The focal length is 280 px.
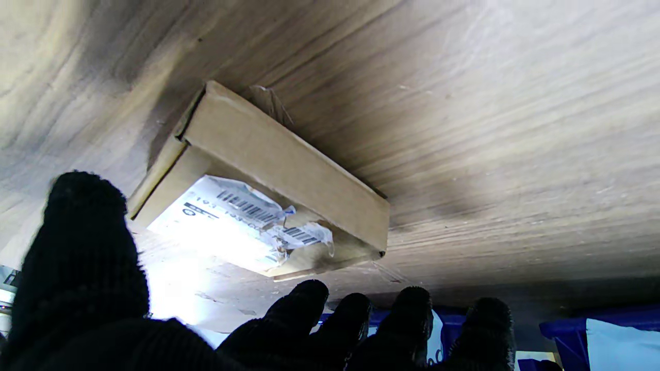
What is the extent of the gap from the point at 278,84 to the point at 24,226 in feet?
1.269

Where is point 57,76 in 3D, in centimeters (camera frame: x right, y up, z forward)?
(-11.7, 5.1, 12.5)

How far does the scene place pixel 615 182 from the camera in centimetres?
12.3

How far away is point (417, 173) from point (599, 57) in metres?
0.073

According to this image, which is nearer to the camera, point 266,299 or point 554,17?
point 554,17

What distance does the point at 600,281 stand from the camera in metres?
0.200

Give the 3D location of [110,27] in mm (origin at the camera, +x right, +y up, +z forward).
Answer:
(-76, 60, 102)

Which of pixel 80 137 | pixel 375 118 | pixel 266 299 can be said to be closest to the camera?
pixel 375 118

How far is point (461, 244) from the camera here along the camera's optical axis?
0.620 ft

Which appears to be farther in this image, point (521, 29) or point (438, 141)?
point (438, 141)

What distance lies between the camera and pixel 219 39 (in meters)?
0.099

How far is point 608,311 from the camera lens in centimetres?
22.3

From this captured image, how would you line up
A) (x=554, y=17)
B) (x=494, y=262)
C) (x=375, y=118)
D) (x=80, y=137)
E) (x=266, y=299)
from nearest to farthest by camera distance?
1. (x=554, y=17)
2. (x=375, y=118)
3. (x=80, y=137)
4. (x=494, y=262)
5. (x=266, y=299)

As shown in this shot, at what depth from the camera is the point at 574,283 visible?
211mm

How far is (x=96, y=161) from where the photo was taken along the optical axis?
0.578 ft

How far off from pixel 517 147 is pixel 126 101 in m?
0.175

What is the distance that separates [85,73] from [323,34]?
10.7cm

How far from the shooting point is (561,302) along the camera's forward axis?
0.241 metres

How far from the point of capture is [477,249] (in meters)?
0.190

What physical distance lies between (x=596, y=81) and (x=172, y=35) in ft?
0.473

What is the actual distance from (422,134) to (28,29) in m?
0.163

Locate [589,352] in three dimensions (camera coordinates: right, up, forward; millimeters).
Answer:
(210, -125, 213)

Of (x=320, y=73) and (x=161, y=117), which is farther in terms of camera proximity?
(x=161, y=117)
